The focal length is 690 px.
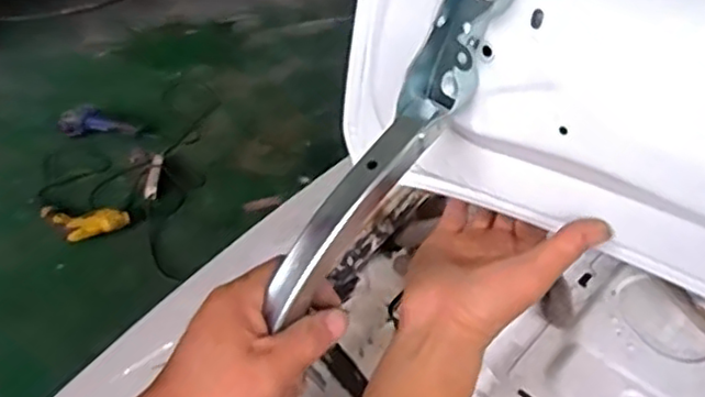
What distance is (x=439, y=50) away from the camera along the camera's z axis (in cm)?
41.9

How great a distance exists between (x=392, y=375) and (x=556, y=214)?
16.2 cm

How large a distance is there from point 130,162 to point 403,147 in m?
2.223

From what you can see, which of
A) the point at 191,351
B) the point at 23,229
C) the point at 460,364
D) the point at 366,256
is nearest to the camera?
the point at 191,351

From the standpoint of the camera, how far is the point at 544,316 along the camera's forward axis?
57.3 centimetres

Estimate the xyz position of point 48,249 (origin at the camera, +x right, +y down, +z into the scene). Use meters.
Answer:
(-0.892, 0.147, 2.126)

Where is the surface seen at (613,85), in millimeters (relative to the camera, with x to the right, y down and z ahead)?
(141, -61, 361)

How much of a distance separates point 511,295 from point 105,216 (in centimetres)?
194.3

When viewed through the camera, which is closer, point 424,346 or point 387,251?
point 424,346

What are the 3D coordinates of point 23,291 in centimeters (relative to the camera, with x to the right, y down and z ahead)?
(-92.6, 26.2, 204.7)

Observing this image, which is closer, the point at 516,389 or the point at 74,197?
the point at 516,389

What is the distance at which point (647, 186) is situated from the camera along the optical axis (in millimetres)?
378

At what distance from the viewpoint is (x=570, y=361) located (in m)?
0.544

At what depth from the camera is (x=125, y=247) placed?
2101mm

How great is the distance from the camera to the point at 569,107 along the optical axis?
1.251ft

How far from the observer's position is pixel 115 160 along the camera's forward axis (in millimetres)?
2508

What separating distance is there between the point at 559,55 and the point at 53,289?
193.4 cm

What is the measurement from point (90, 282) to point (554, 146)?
1851 mm

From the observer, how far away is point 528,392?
0.528 metres

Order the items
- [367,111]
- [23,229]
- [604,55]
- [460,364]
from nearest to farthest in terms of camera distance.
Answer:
[604,55] < [460,364] < [367,111] < [23,229]

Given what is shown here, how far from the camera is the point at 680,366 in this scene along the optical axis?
0.538m

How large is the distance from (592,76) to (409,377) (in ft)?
0.683
